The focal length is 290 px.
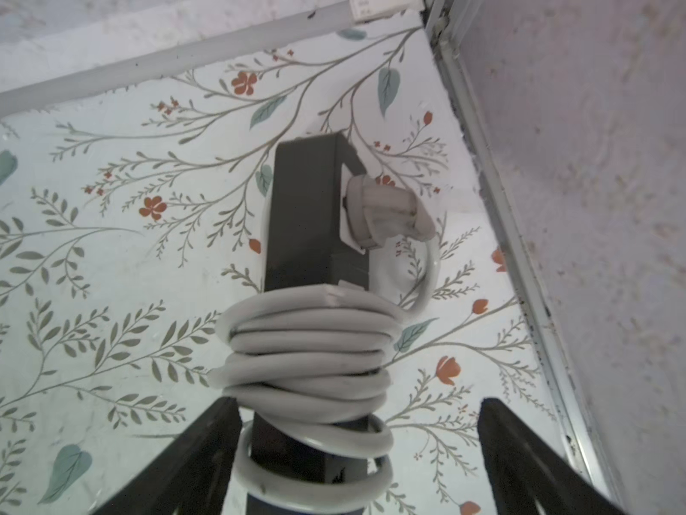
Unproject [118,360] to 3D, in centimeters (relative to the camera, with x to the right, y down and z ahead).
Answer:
(-13.0, 5.5, 17.6)

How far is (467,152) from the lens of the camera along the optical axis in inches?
7.33

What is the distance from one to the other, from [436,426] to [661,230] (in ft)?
0.50

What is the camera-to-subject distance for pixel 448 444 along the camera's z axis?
17.1cm

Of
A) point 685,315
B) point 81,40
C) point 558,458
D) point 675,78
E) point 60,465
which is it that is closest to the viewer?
point 558,458

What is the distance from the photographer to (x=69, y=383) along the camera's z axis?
0.573 feet

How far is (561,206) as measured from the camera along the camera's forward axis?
0.19 metres

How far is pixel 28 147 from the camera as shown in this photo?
0.19 m

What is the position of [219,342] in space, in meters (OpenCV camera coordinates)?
(-0.073, 0.047, 0.176)

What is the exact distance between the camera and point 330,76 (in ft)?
0.62

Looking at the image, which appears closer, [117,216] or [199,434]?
[199,434]

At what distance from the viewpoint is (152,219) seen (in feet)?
0.60

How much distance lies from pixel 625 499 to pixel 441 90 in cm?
31.4

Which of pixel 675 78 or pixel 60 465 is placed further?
pixel 60 465

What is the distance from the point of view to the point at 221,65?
19.1cm

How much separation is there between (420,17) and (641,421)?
0.29 meters
